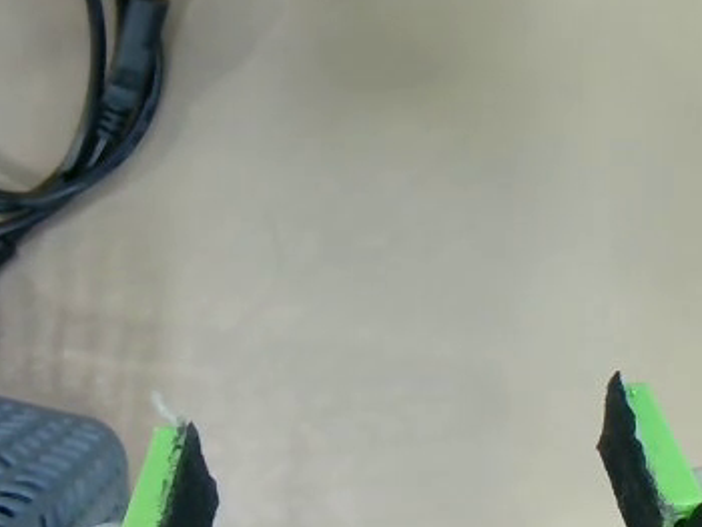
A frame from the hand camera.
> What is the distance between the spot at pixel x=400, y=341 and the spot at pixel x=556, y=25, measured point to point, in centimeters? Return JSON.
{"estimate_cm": 15}
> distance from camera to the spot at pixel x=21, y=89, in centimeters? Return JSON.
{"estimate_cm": 30}
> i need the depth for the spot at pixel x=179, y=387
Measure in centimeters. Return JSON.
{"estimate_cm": 31}
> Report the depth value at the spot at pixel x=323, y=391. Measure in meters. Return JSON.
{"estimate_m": 0.31}
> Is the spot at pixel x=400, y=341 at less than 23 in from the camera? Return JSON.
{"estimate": true}
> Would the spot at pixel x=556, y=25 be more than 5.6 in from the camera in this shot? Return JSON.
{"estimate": true}
